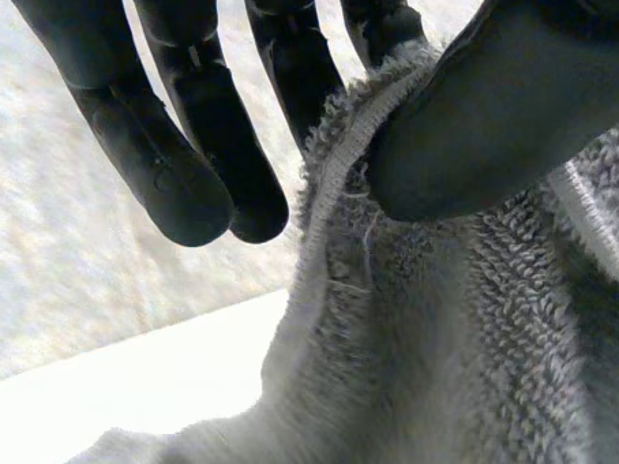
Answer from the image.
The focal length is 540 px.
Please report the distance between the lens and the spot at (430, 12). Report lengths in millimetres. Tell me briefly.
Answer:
About 834 millimetres from the camera.
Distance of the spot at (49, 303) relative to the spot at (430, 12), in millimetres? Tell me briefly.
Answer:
~677 millimetres
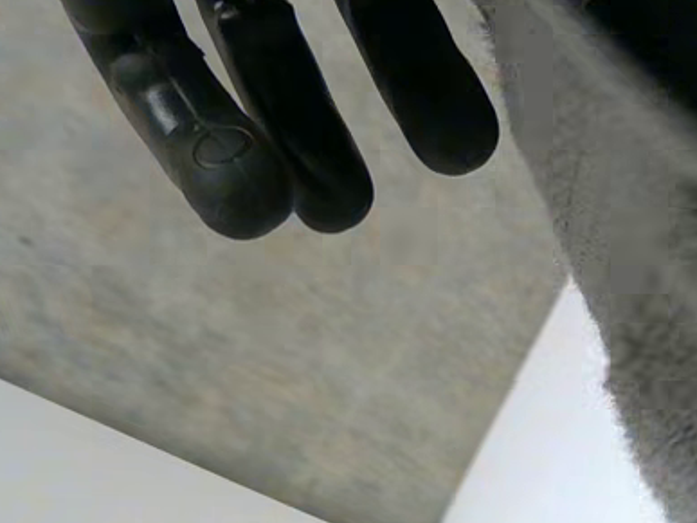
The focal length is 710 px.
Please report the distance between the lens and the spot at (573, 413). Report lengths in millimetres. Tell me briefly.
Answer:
About 540 millimetres from the camera.
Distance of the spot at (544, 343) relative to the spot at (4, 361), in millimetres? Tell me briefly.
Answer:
~500 millimetres
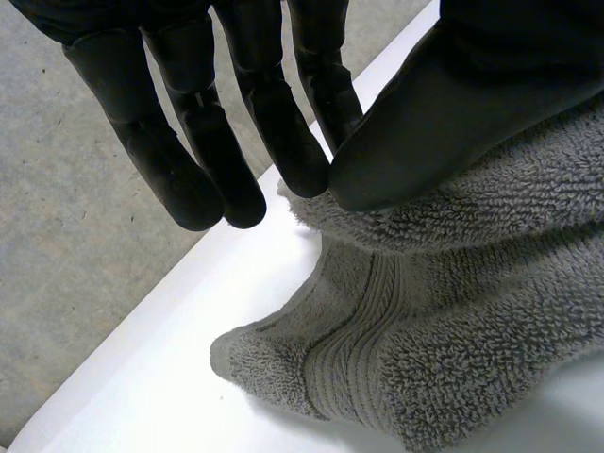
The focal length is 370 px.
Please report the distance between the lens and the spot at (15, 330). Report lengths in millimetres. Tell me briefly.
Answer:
About 523 millimetres from the camera.
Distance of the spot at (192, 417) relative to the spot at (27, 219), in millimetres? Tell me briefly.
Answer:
~417 millimetres
